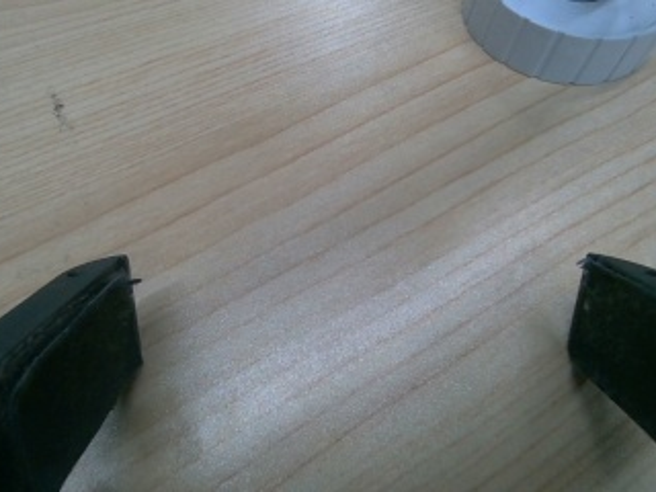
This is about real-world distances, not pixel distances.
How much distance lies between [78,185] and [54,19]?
69 millimetres

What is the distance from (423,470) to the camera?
0.086 m

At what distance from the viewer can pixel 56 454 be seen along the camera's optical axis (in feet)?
0.201

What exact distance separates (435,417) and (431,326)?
0.062 ft

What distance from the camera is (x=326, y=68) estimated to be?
0.133 meters

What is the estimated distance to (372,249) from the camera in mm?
107

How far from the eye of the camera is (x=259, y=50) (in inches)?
5.35

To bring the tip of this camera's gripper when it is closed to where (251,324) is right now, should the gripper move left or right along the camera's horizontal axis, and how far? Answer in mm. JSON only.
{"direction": "left", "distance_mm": 21}

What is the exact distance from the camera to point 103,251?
0.104 meters

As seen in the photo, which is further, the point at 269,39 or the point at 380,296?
the point at 269,39

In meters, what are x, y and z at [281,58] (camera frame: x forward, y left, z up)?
(0.134, 0.014, 0.057)

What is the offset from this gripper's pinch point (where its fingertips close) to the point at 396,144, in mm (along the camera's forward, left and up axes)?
(8, -15, 35)

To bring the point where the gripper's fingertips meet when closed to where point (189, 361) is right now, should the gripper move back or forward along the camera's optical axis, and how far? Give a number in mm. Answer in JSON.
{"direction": "back", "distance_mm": 20}

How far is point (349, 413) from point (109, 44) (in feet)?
0.424

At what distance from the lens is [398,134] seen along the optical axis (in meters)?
0.123

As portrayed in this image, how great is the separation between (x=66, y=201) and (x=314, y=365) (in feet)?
0.246

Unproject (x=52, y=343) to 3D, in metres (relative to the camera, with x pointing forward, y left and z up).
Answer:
(0.060, 0.038, -0.014)

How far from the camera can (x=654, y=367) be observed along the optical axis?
2.81 inches

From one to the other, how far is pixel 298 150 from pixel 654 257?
9.1cm

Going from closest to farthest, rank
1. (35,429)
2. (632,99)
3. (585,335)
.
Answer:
(35,429) → (585,335) → (632,99)

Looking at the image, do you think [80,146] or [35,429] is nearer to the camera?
[35,429]

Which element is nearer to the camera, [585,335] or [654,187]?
[585,335]

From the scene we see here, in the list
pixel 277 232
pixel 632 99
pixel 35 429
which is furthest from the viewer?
pixel 632 99

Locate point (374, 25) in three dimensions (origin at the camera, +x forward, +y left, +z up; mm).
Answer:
(142, -15, 70)

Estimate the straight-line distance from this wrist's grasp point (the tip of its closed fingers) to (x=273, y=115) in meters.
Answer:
0.049

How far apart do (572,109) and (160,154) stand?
0.116 m

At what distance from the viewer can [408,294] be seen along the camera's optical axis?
0.336 ft
